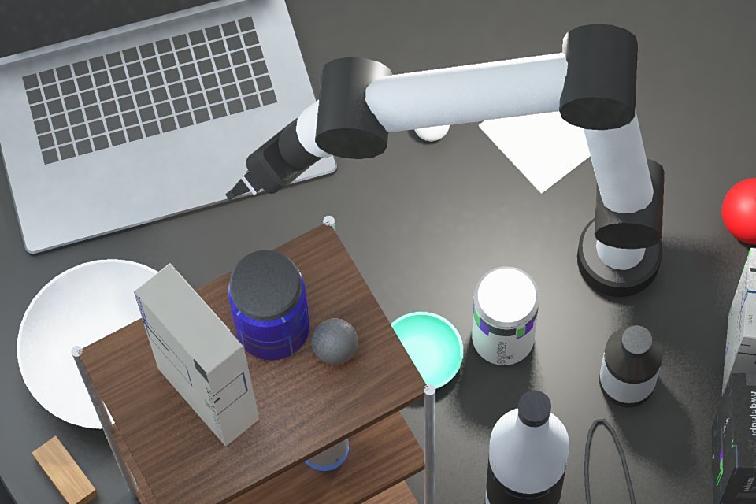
what depth is the box at (x=198, y=353) at
(in m) Its depth is about 1.80 m.
Is the distance from the camera to the bottle at (x=528, y=454) smaller than the distance from the camera to pixel (x=1, y=500)? Reply YES or NO. YES
Depth to the bowl at (x=431, y=346), please. (in m) 2.45 m or so.
distance from camera to pixel (x=78, y=484) (m)? About 2.38 m.
which one closer to camera, the ball at (x=335, y=341) or pixel (x=122, y=470)? I'd say the ball at (x=335, y=341).
